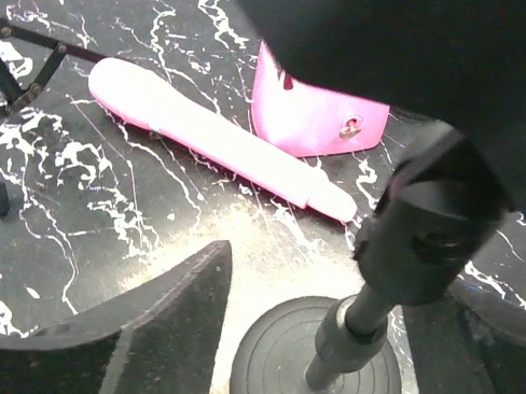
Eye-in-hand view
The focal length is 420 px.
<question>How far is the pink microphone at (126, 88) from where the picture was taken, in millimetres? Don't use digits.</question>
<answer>three hundred twenty-six millimetres</answer>
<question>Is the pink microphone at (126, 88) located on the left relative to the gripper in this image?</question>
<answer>yes</answer>
